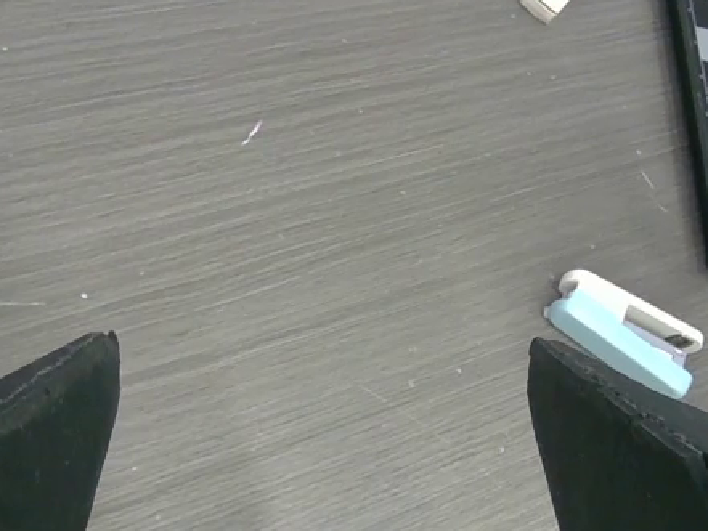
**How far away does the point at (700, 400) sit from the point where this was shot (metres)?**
Approximately 0.493m.

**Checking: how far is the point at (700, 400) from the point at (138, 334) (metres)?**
Approximately 0.386m.

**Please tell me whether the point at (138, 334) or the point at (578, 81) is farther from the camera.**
The point at (578, 81).

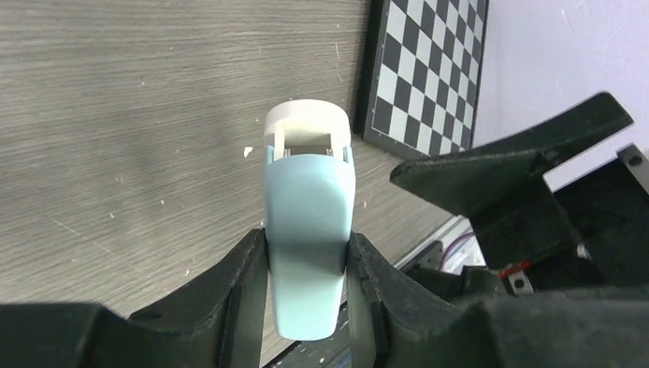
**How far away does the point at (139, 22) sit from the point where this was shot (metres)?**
Approximately 0.250m.

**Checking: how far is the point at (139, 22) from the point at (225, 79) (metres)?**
Approximately 0.072m.

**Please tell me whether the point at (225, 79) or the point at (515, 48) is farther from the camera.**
The point at (515, 48).

